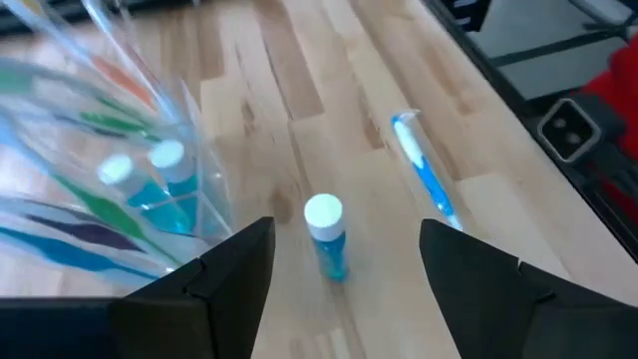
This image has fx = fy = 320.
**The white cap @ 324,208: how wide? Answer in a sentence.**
The width across the white cap @ 324,208 works out to 2.2 centimeters.

